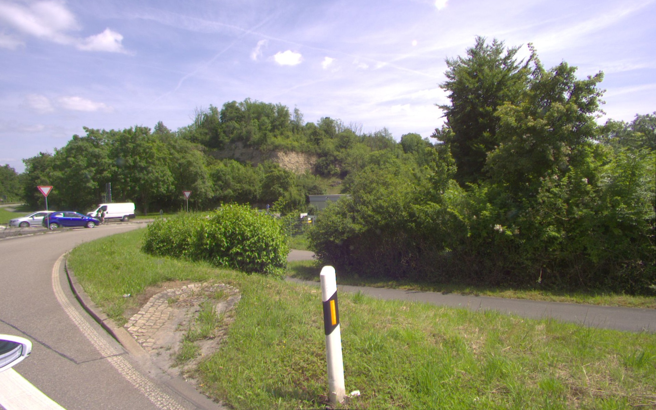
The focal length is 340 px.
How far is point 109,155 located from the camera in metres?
48.0

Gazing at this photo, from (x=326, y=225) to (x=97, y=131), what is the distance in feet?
153

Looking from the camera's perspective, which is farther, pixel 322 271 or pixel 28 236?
pixel 28 236

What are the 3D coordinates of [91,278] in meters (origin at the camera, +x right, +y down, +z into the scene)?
(-4.81, 1.32, 6.82)

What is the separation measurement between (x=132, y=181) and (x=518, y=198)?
50.8 m

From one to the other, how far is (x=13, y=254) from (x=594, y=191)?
19367 mm

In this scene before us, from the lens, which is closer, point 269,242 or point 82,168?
point 269,242

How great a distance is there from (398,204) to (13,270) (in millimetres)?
11901

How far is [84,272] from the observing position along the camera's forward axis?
7493mm

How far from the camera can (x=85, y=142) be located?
46.0 metres

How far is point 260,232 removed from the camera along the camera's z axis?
8047mm

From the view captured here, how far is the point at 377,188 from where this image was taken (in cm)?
1439

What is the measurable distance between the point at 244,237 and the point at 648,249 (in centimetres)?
1040

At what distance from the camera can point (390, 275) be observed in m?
13.2

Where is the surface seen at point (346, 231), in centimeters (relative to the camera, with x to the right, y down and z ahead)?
(78, 83, 1455)

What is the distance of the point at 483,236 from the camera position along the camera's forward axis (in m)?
10.9

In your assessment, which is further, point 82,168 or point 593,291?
point 82,168

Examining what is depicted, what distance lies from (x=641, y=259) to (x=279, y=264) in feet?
31.7

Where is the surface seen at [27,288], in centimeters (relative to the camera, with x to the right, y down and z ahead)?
(-594, 147, 662)

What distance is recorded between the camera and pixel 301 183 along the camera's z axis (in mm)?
78867

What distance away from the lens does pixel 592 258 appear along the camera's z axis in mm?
9023

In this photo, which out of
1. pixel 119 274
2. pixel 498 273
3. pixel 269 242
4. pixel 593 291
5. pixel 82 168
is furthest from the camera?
pixel 82 168

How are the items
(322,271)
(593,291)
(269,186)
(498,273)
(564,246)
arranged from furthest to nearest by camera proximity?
1. (269,186)
2. (322,271)
3. (498,273)
4. (564,246)
5. (593,291)
